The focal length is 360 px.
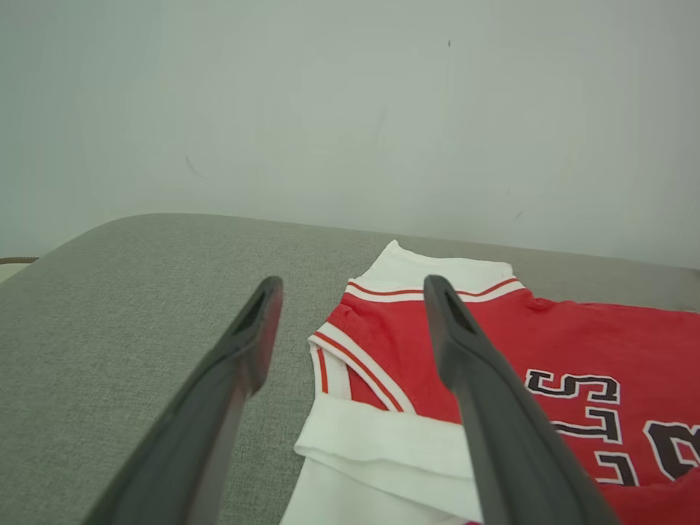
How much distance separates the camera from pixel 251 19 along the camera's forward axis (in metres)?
0.484

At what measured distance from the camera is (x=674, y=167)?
562mm

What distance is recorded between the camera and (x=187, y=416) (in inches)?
2.56

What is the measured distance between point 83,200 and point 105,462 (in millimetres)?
582

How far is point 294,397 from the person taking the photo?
0.701ft

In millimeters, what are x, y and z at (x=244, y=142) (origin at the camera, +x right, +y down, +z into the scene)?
(-169, -190, 556)

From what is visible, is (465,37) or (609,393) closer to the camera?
(609,393)

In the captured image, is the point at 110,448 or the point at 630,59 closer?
the point at 110,448

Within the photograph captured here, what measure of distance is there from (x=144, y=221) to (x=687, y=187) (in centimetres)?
83.5

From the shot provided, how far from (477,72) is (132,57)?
0.511 metres

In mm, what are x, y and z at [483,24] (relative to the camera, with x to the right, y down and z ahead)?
(187, -335, 484)

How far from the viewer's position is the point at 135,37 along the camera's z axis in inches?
19.32

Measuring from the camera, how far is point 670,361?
0.260 m

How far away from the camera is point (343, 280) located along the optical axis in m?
0.327

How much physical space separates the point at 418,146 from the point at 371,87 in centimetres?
11.3

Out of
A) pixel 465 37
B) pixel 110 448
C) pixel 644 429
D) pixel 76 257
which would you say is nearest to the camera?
pixel 110 448

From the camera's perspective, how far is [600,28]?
48.1cm

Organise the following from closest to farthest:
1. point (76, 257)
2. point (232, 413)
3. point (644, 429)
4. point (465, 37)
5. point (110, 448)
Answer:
point (232, 413) → point (110, 448) → point (644, 429) → point (76, 257) → point (465, 37)

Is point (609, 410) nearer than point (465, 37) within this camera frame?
Yes

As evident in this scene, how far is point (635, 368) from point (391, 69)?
46.6 centimetres

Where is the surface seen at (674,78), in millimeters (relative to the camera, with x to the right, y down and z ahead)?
(484, -275, 503)

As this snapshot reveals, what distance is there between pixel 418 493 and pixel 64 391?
0.206 m

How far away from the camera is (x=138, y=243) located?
36.6 cm
